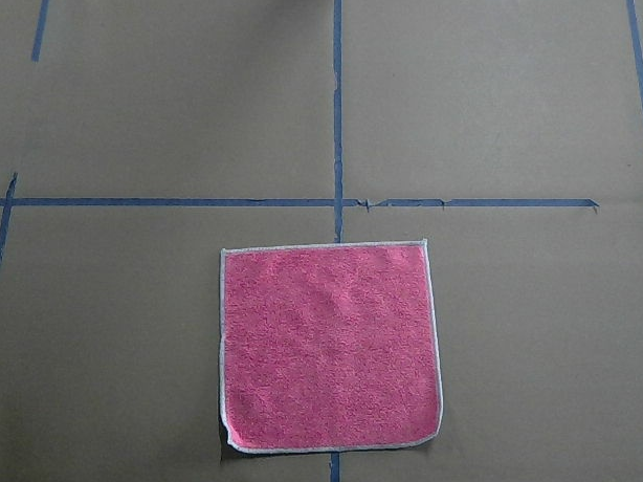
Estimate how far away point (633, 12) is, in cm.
100.2
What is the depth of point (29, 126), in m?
0.931
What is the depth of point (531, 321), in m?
0.848
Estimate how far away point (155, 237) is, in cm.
88.0
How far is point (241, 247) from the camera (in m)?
0.876
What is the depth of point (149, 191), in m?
0.898
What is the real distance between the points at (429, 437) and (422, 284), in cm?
17.7
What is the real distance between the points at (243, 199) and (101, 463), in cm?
34.5
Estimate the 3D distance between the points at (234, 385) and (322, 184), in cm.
26.8
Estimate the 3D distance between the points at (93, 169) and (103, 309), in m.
0.184
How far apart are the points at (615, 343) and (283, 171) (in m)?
0.446
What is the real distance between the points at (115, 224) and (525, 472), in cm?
55.6
